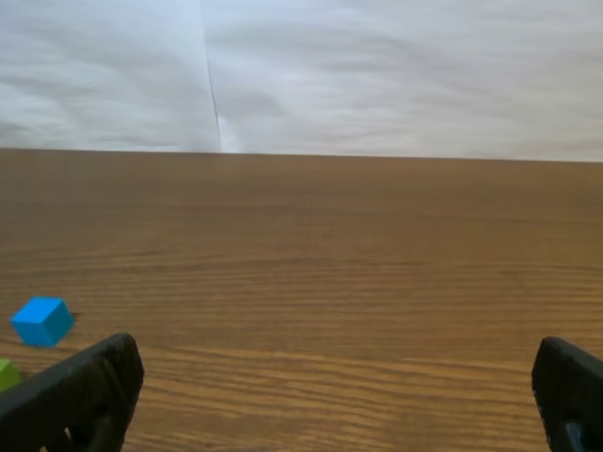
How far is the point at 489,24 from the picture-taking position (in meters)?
0.504

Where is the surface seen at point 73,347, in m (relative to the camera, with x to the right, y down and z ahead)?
(-0.179, 0.096, 0.337)

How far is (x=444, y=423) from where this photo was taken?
0.260 m

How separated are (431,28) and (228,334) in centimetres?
44.9

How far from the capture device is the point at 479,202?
1.636 feet

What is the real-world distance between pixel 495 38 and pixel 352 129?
0.223 meters

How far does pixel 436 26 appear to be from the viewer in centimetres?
51.7

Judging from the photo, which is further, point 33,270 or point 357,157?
point 357,157

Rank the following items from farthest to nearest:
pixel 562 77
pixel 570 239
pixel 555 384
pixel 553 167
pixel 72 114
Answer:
pixel 72 114
pixel 553 167
pixel 562 77
pixel 570 239
pixel 555 384

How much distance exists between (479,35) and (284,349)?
0.461m

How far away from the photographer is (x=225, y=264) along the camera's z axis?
1.373 feet

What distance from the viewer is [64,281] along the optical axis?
40.9 cm

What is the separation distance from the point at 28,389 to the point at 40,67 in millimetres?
705

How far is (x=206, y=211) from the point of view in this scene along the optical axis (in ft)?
1.677

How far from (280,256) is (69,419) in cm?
34.7

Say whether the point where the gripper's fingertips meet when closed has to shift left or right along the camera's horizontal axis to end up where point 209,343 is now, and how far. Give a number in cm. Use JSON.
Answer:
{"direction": "left", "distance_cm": 8.1}

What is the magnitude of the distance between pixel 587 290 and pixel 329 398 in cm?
26.1

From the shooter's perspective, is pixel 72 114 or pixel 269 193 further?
pixel 72 114

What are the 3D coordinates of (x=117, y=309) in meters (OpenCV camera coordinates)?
(-0.160, 0.073, 0.372)

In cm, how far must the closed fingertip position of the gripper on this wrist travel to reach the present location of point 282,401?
20.6

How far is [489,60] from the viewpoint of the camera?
528 millimetres

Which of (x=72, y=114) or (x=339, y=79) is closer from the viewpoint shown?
(x=339, y=79)

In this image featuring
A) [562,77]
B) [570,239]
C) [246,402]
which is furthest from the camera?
[562,77]

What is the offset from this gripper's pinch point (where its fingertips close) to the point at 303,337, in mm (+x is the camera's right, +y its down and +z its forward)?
(-6, 58, 233)

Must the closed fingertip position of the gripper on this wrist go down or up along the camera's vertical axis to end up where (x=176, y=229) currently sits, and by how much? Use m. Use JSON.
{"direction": "up", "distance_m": 0.028}

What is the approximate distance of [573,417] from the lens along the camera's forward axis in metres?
0.078

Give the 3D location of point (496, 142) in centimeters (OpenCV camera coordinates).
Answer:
(28.9, -12.4, 58.7)
